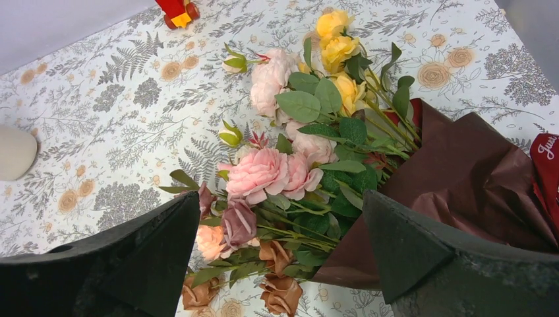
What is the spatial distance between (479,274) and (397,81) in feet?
1.08

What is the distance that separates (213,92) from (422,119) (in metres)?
0.32

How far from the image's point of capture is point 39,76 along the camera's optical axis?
61.8cm

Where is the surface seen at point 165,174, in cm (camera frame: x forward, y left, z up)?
(44.7, 18.3, -1.9)

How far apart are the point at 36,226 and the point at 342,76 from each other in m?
0.56

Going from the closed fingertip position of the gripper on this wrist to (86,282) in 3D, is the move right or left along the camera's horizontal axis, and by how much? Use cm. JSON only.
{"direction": "left", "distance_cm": 4.4}

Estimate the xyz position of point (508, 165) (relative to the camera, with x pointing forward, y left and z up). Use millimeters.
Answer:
(275, -221, -4)

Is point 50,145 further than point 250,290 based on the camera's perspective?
Yes

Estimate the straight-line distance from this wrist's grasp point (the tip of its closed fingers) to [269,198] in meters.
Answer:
0.16

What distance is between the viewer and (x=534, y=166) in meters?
0.27

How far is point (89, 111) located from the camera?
53.9 centimetres

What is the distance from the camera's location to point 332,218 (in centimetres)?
30.9

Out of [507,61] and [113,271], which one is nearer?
[113,271]

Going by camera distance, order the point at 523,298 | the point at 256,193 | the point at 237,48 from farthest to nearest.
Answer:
the point at 237,48 → the point at 256,193 → the point at 523,298

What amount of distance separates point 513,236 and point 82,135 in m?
0.65

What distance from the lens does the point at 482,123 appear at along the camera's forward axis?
0.29 metres

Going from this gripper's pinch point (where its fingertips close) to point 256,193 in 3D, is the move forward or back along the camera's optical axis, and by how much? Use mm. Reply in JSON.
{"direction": "forward", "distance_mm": 133}

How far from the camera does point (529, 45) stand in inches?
14.04

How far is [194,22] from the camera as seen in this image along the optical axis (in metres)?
0.53

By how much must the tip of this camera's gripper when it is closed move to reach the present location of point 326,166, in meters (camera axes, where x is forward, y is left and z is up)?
(0.136, -0.045, 0.014)

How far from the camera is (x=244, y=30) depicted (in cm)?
49.2

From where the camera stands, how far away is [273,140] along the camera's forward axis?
41.2 cm

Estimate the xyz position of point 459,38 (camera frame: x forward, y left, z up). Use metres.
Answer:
(0.382, -0.239, 0.166)

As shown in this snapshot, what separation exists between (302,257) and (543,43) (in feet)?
1.30

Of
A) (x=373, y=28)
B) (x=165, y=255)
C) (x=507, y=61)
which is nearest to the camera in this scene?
(x=165, y=255)

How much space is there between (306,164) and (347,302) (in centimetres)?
16.8

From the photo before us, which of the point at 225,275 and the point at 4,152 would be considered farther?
the point at 4,152
